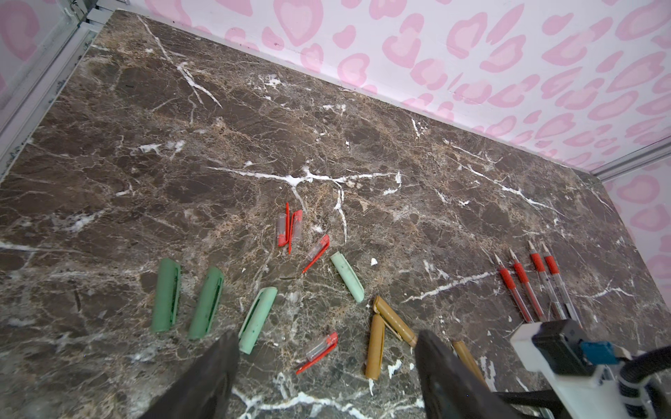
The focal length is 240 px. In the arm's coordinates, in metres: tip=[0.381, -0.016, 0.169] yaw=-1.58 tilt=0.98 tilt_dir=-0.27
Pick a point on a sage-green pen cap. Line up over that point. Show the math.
Sage-green pen cap: pixel (346, 271)
Where the gripper would land: (269, 338)
Offset right in the picture ≈ 0.078 m
Offset up in the picture ≈ 0.064 m
Picture right, in the arm's axes = (cos(yaw), sin(yaw)) = (cos(-1.58), sin(-1.58)) = (-0.009, -1.000)
Picture up, in the arm's axes = (-sin(yaw), cos(yaw)) = (1.000, -0.009)
Move = offset right * picture right + offset up * picture up = 0.078 * (-0.009, -1.000) + 0.064 * (1.000, -0.009) = (0.063, -0.079) m
New position = tip + move = (0.381, -0.016) + (0.063, -0.079) = (0.444, -0.095) m
Length of the move = sqrt(0.063^2 + (-0.079)^2) = 0.101 m
Lined up before the move (within 0.02 m)? 0.101 >= 0.02, so no
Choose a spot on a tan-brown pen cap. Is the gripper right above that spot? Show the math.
Tan-brown pen cap: pixel (376, 344)
Where the gripper would land: (269, 338)
Offset right in the picture ≈ 0.112 m
Offset up in the picture ≈ -0.007 m
Picture right, in the arm's axes = (cos(yaw), sin(yaw)) = (cos(-1.58), sin(-1.58)) = (-0.009, -1.000)
Picture up, in the arm's axes = (-sin(yaw), cos(yaw)) = (1.000, -0.009)
Move = offset right * picture right + offset up * picture up = 0.112 * (-0.009, -1.000) + (-0.007) * (1.000, -0.009) = (-0.008, -0.112) m
New position = tip + move = (0.381, -0.016) + (-0.008, -0.112) = (0.373, -0.128) m
Length of the move = sqrt((-0.008)^2 + (-0.112)^2) = 0.112 m
Lined up (within 0.02 m)? 0.112 >= 0.02, so no
